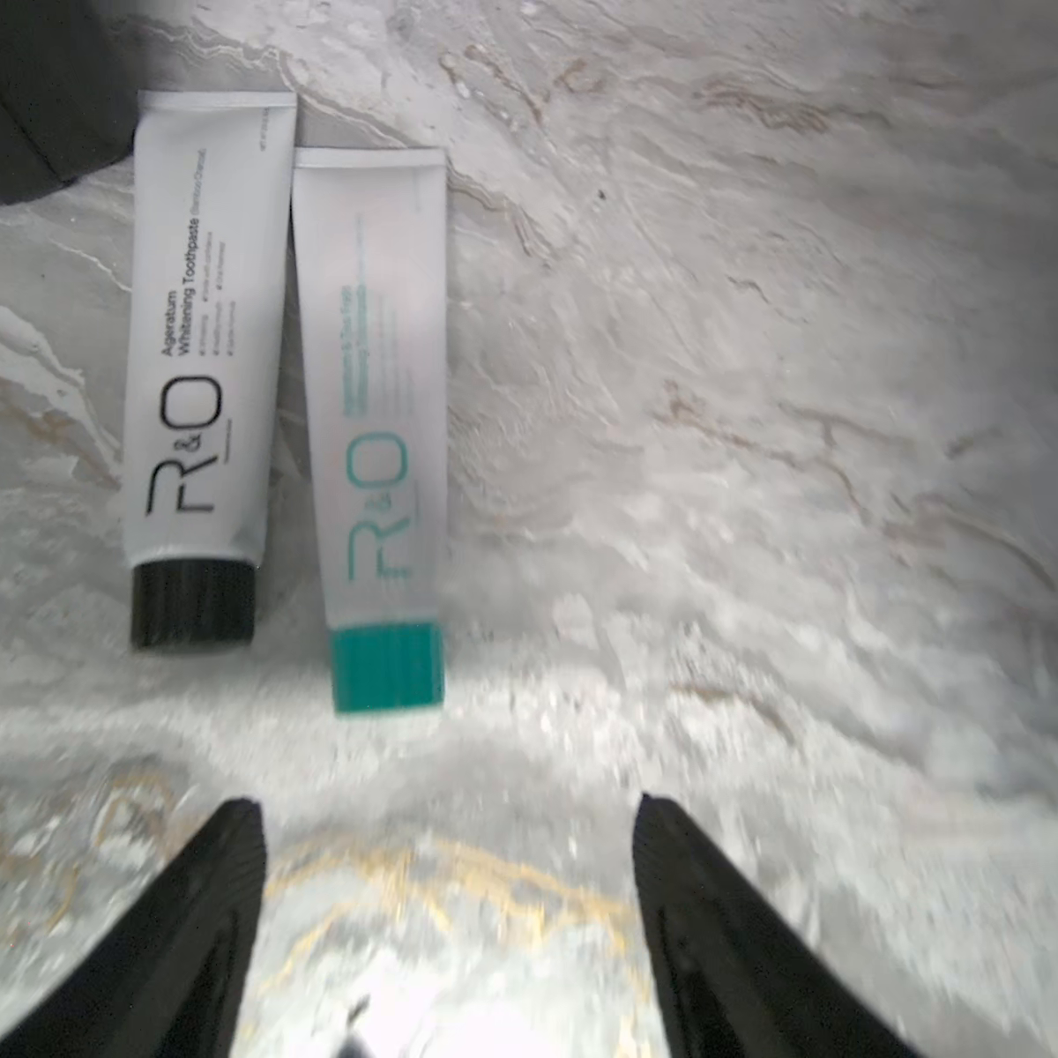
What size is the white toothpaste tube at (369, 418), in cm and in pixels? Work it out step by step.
Actual size ≈ 16.2 cm
Opposite edges: (369, 150), (371, 709)
Size in pixels = sqrt((371 - 369)^2 + (709 - 150)^2) = 559 px
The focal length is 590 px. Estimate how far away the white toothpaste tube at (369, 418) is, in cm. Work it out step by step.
Distance = focal length * actual size / size in pixels = 590 * 16.2 / 559 = 17.1 cm
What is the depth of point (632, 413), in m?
0.185
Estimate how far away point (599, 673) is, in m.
0.170
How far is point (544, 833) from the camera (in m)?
0.161
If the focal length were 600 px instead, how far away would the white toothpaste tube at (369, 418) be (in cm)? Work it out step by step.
Distance = focal length * actual size / size in pixels = 600 * 16.2 / 559 = 17.4 cm
